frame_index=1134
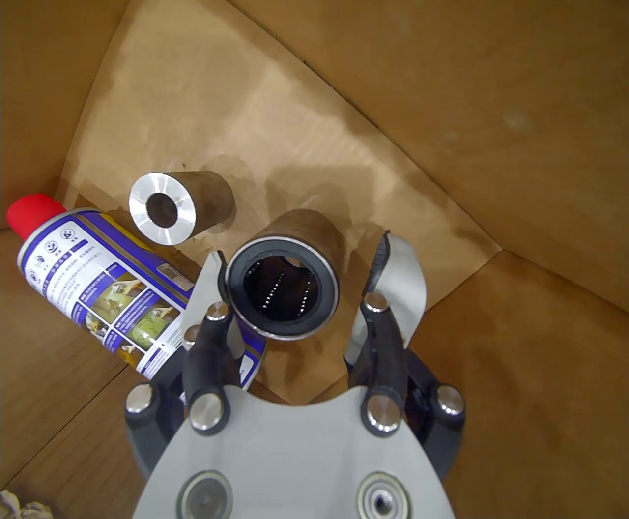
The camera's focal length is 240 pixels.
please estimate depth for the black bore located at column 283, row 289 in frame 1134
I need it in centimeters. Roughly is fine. 12 cm
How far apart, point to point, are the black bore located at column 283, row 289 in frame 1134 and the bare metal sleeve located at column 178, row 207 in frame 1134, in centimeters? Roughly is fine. 7 cm
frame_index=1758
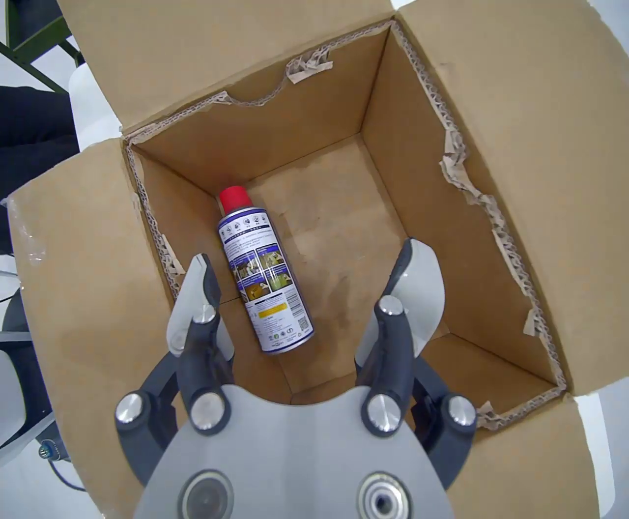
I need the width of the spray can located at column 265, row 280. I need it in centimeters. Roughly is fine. 6 cm
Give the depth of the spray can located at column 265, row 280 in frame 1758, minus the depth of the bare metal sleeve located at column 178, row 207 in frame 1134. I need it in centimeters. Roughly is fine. 13 cm
